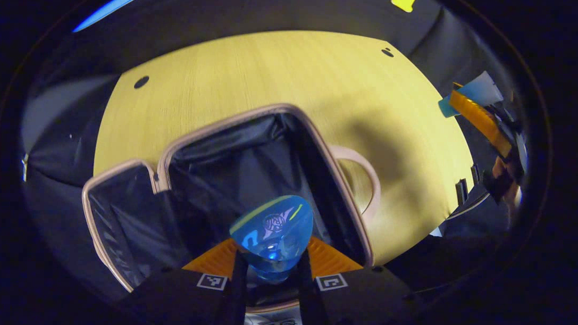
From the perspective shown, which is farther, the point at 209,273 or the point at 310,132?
the point at 310,132

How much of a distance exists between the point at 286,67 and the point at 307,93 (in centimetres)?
10.5

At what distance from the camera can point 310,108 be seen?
0.334m

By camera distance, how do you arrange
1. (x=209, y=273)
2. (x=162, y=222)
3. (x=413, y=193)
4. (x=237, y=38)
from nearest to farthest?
1. (x=209, y=273)
2. (x=162, y=222)
3. (x=413, y=193)
4. (x=237, y=38)

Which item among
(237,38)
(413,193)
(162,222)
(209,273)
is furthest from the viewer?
(237,38)

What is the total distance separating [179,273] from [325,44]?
0.628 m

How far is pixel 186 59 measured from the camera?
1.151 ft

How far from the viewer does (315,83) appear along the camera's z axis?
35.6 centimetres

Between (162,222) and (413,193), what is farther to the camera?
(413,193)

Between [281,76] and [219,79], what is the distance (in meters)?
0.144

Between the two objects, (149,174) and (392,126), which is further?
(392,126)

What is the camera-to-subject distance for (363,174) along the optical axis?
29.5cm

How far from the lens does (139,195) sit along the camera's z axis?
0.664 ft

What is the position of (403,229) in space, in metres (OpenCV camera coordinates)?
(0.245, 0.161, 0.278)

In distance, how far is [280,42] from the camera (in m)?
0.393

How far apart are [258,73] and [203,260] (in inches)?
16.04

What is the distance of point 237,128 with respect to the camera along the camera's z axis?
243 millimetres

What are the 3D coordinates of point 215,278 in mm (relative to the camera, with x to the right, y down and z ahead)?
(-36, 68, 62)

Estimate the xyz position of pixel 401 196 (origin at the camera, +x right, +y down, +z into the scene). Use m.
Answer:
(0.238, 0.082, 0.299)

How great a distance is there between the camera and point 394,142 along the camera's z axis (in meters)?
0.335

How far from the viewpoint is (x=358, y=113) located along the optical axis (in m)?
0.344

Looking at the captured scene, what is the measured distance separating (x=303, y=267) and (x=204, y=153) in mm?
230

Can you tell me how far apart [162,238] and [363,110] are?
47.5 cm
